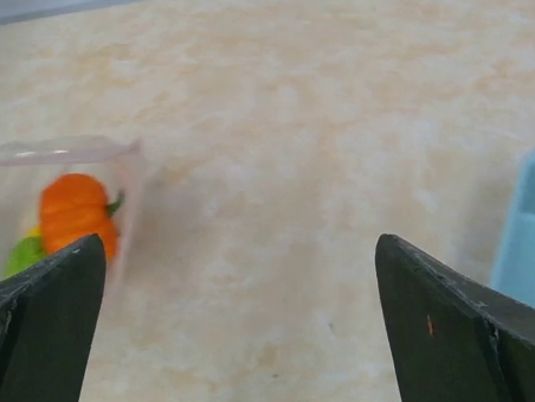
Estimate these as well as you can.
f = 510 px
(1) With 10 cm more along my pointing direction, would I still be short of the orange @ (73, 211)? Yes or no?
Solution: yes
(2) Relative to the hand, does the orange @ (73, 211) fall on the left or right? Answer in a sentence.
Solution: To line up with the orange @ (73, 211), the gripper must shift left.
